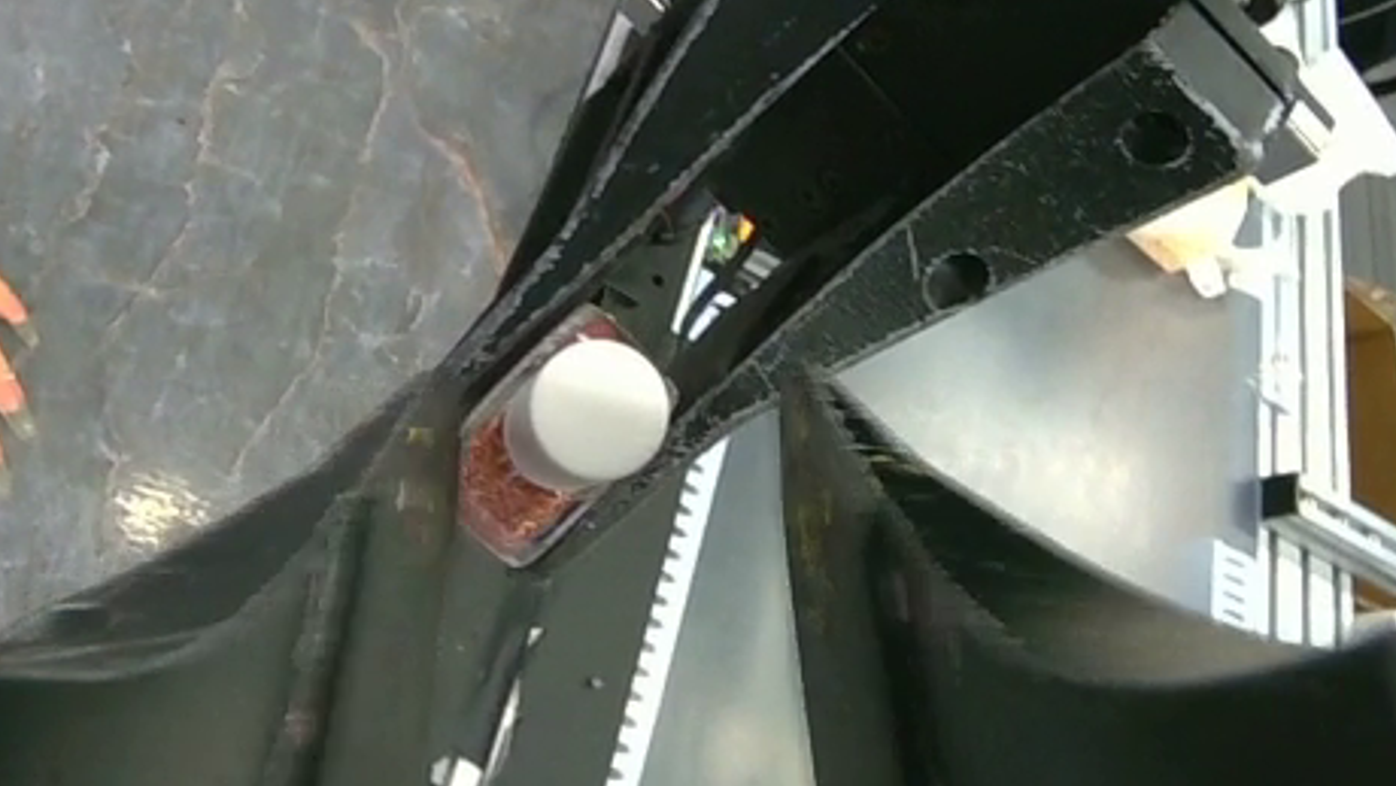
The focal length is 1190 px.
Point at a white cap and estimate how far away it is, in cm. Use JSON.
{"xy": [587, 423], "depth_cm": 12.9}
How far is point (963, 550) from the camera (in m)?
0.088
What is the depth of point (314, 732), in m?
0.080
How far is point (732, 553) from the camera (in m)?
0.564
